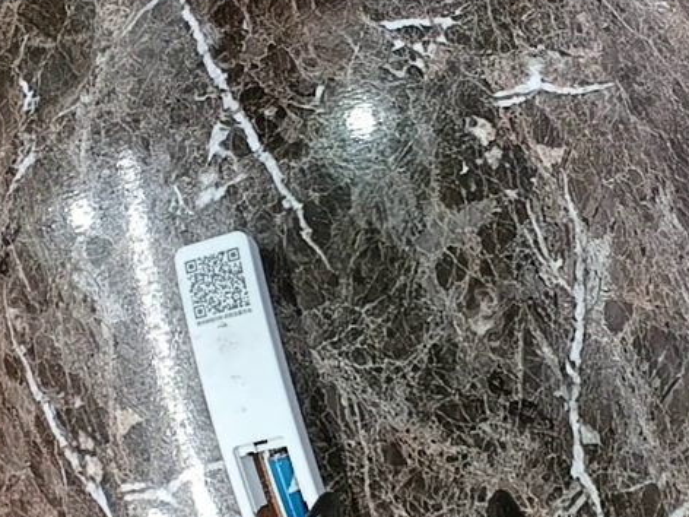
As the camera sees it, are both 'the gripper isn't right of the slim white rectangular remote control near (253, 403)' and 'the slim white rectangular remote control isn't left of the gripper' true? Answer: No
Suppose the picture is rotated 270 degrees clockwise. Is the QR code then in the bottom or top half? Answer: Bottom
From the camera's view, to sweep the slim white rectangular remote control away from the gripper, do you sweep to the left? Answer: Yes
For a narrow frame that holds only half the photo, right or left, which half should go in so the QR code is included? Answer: Left
